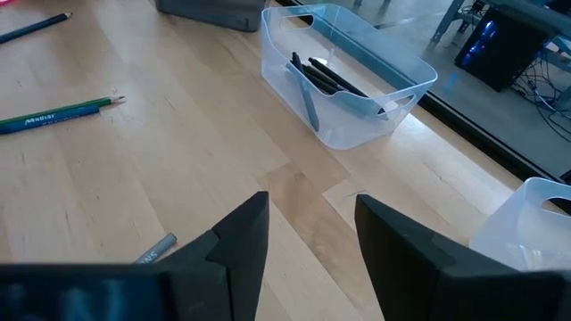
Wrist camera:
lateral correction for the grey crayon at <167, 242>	left
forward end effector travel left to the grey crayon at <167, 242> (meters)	0.09
